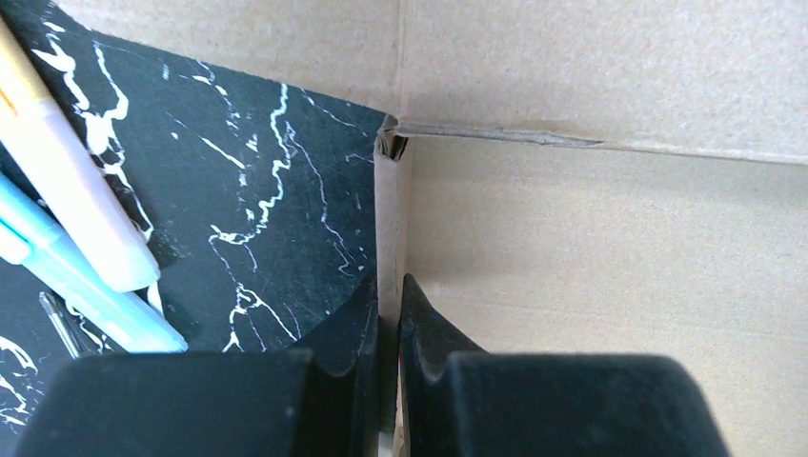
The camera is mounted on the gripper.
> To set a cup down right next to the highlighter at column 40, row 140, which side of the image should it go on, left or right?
Left.
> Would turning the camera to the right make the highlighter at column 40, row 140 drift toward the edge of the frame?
Yes.
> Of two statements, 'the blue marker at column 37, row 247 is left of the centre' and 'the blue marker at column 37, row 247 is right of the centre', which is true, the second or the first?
The first.
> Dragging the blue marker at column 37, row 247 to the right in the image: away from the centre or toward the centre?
Toward the centre.
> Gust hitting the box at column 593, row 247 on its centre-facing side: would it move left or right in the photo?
Right.
